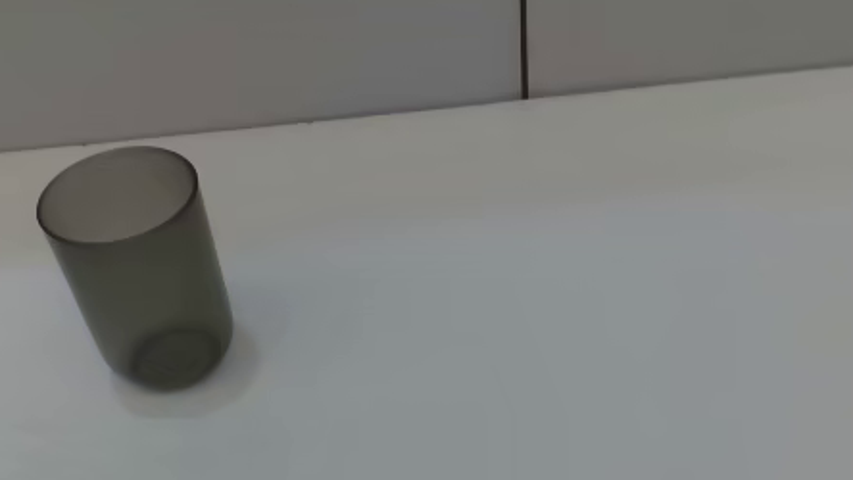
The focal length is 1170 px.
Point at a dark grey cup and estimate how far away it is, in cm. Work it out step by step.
Location: (121, 216)
Edge pixels: (96, 153), (203, 377)
Size in pixels = √((203 − 96)² + (377 − 153)²) = 248 px
Actual size ≈ 10.5 cm
Depth = focal length × actual size / size in pixels = 1170 × 10.5 / 248 = 49.5 cm
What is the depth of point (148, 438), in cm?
50.2
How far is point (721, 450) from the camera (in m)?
0.467
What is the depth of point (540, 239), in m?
0.566
